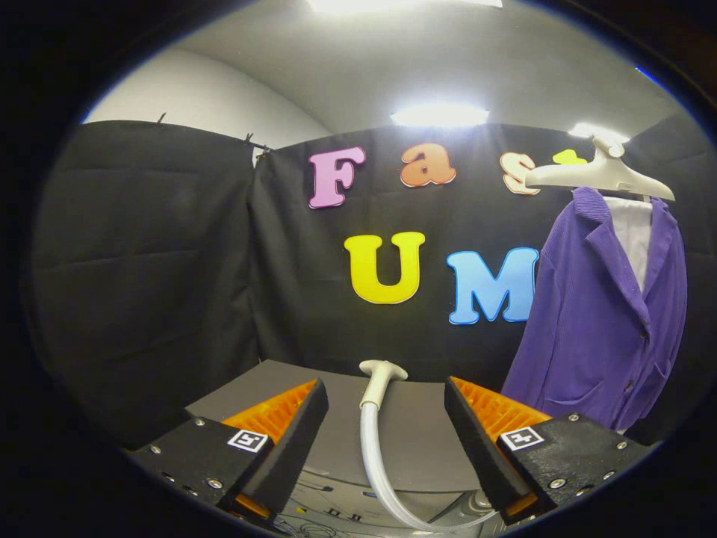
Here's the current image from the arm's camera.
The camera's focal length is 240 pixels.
Query: From the camera, how far is the grey table near <415, 433>, in mm? Format: JSON
Result: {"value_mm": 288}
Query: Along the viewing direction, how far away is the spot at <225, 152>, in mm? Format: JSON
Result: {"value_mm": 908}
Query: Find the distance between the spot at <223, 391> and the camera. In mm, please. Format: JSON
Result: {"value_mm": 402}
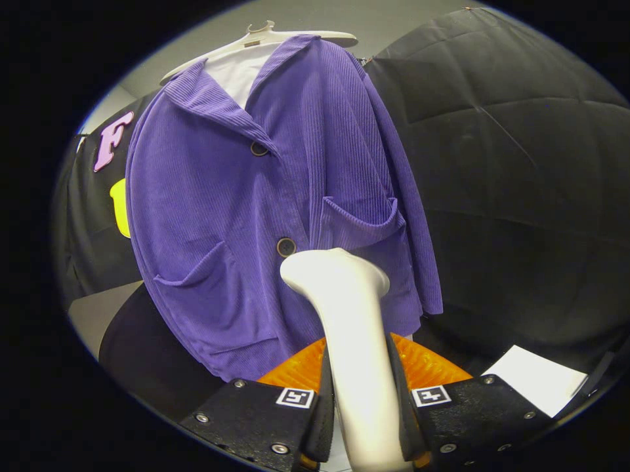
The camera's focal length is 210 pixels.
Query: From the camera, how far is the spot at <405, 258>, in mm? Format: JSON
Result: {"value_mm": 163}
Query: Along the viewing direction, how far away is the garment steamer near <349, 328>, in mm? Format: JSON
Result: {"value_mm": 114}
Query: Find the distance between the spot at <509, 328> and the camera. In mm, please. Format: JSON
Result: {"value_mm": 358}
